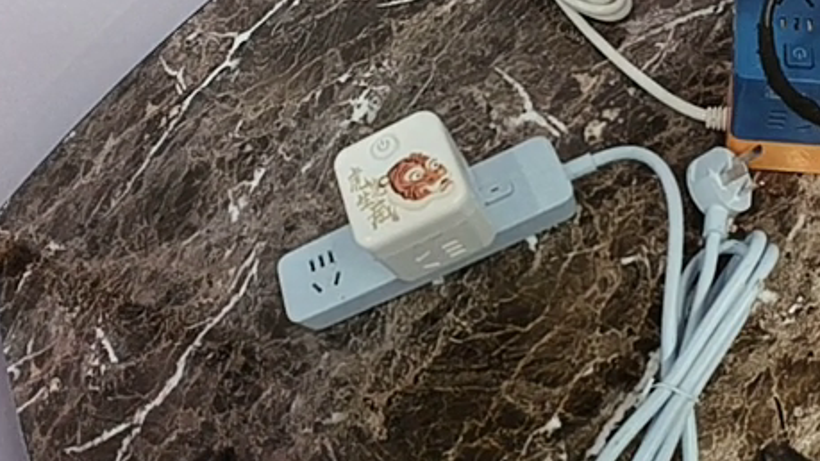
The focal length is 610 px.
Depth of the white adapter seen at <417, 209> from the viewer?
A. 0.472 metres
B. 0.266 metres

B

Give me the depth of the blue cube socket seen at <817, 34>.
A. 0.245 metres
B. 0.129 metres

A

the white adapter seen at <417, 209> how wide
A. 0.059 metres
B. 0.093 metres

A

